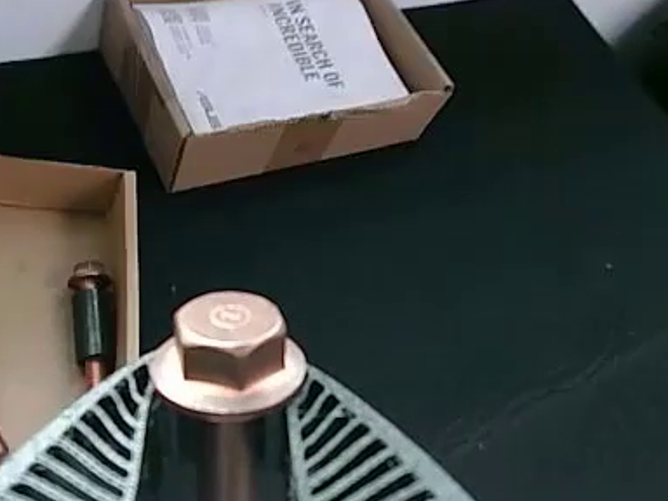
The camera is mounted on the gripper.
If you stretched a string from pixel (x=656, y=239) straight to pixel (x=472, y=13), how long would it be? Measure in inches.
9 inches.

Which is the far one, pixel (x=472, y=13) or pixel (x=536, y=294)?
Pixel (x=472, y=13).

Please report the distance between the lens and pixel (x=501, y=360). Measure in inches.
19 inches.

